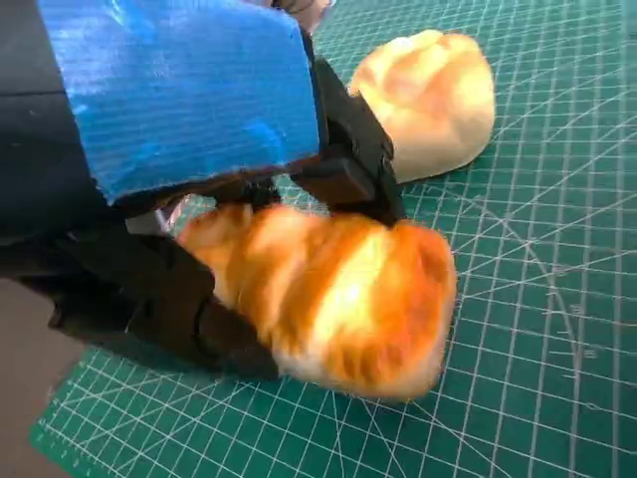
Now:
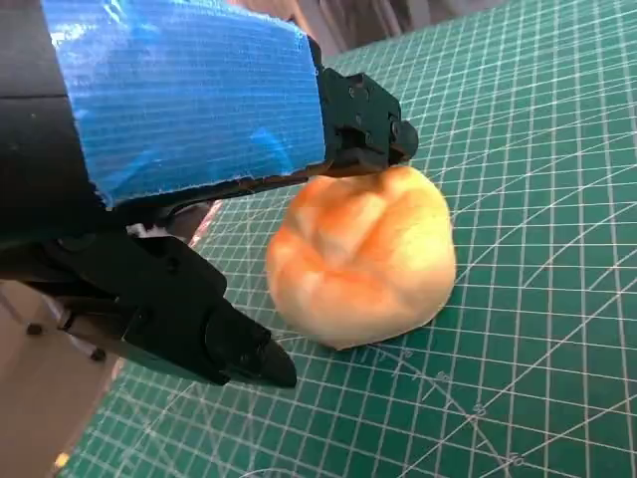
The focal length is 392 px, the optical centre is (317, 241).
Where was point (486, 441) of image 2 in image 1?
[513, 233]
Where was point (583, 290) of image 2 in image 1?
[594, 140]
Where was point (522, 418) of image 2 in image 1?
[541, 218]
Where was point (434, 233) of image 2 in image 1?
[485, 84]
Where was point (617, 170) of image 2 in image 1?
[630, 63]
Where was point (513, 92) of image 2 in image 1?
[546, 10]
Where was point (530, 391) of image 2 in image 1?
[548, 202]
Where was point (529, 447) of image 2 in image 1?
[545, 233]
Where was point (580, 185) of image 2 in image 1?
[599, 74]
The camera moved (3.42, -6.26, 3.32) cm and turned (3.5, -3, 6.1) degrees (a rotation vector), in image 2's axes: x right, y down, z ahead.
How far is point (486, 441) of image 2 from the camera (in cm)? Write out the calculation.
Same point in image 1: (513, 233)
Lens distortion: small
Without the rotation = (513, 233) rotated by (-3.5, 3, -6.1) degrees = (538, 235)
Parallax in y = 235 − 441 = -206 px
Pixels from centre = 235 − 241 = -6 px
Depth = (focal length × move down − pixels from centre × move ahead) / parallax = (392 × (-6.26) − (-6) × 3.32) / (-206) = (-2453.92 − (-19.92)) / (-206) = -2434 / (-206) = 11.8 cm
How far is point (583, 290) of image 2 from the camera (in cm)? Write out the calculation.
Same point in image 1: (594, 140)
Lens distortion: small
Without the rotation = (594, 140) rotated by (-3.5, 3, -6.1) degrees = (609, 131)
Parallax in y = 131 − 290 = -159 px
Pixels from centre = 131 − 241 = -110 px
Depth = (focal length × move down − pixels from centre × move ahead) / parallax = (392 × (-6.26) − (-110) × 3.32) / (-159) = (-2453.92 − (-365.2)) / (-159) = -2088.72 / (-159) = 13.1 cm
